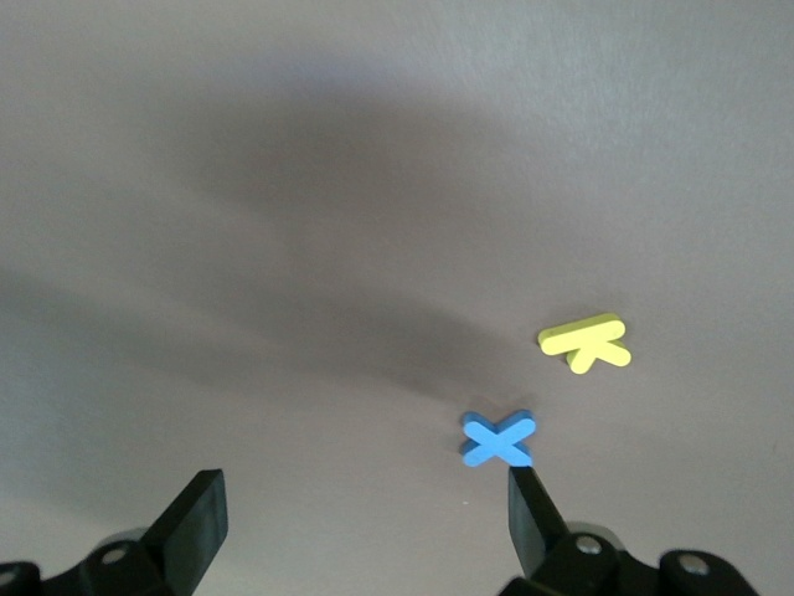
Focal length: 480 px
The gripper's remaining advance to be level with the blue X-shaped letter is 5.0 cm.
Centering the tool tip on the blue X-shaped letter calls for a sideways translation of 5.3 cm to the right.
